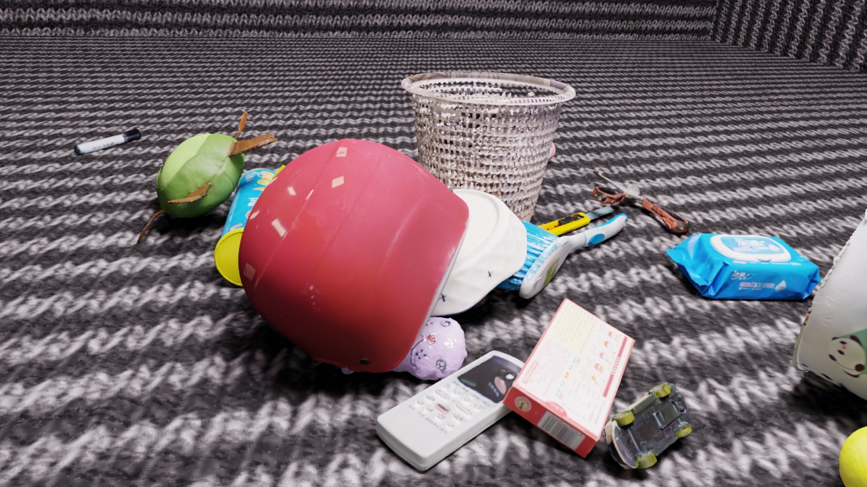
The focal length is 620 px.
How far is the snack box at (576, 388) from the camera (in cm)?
54.4
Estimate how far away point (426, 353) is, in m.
0.550
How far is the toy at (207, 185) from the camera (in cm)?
81.1
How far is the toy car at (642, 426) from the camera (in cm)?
48.7
